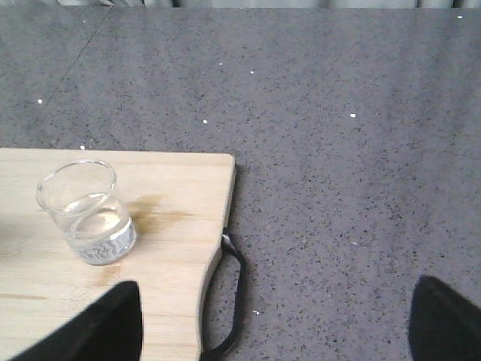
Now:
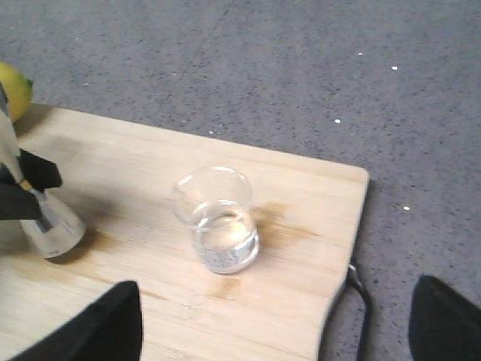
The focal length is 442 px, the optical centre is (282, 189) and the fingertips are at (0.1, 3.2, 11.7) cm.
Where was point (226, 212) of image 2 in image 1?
[99, 208]
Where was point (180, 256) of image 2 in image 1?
[58, 258]
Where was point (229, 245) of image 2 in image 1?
[104, 235]
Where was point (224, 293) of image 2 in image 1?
[105, 281]
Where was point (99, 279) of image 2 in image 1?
out of view
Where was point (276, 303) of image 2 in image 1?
[156, 278]
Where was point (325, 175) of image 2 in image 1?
[195, 165]
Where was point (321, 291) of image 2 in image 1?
[198, 259]
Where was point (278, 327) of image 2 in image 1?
[161, 298]
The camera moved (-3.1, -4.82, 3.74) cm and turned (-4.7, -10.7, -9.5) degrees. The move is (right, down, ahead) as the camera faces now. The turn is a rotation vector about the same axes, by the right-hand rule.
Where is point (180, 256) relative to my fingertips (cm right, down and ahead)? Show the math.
Match in image 1: (58, 258)
Lens distortion: small
Without the rotation = (58, 258) rotated by (4.7, 10.7, 9.5) degrees = (150, 189)
Parallax in y = 189 - 256 = -67 px
Pixels from centre = 189 - 189 = 0 px
Depth = (focal length * move down - pixels from centre * move ahead) / parallax = (442 * (-4.82) - 0 * 3.74) / (-67) = (-2130.44 - 0) / (-67) = -2130.44 / (-67) = 31.8 cm
Right of the camera = (x - centre x) * depth / focal length = (180 - 282) * 31.8 / 442 = -7.3 cm
Down from the camera = (y - centre y) * depth / focal length = (256 - 189) * 31.8 / 442 = 4.8 cm
From the fingertips = (right, down, depth) - fingertips = (-7.3, 4.8, 31.8) - (0.1, 3.2, 11.7) = (-7.4, 1.6, 20.1) cm
Would the fingertips close on that exact spot? no
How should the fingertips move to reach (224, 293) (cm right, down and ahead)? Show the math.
Match in image 1: (105, 281)
Lens distortion: small
Without the rotation = (105, 281) rotated by (4.7, 10.7, 9.5) degrees = (187, 218)
Parallax in y = 218 - 293 = -75 px
Pixels from centre = 218 - 189 = 29 px
Depth = (focal length * move down - pixels from centre * move ahead) / parallax = (442 * (-4.82) - 29 * 3.74) / (-75) = (-2130.44 - 108.46) / (-75) = -2238.9 / (-75) = 29.9 cm
Right of the camera = (x - centre x) * depth / focal length = (224 - 282) * 29.9 / 442 = -3.9 cm
Down from the camera = (y - centre y) * depth / focal length = (293 - 189) * 29.9 / 442 = 7.0 cm
From the fingertips = (right, down, depth) - fingertips = (-3.9, 7.0, 29.9) - (0.1, 3.2, 11.7) = (-4.0, 3.8, 18.2) cm
Would the fingertips close on that exact spot? no
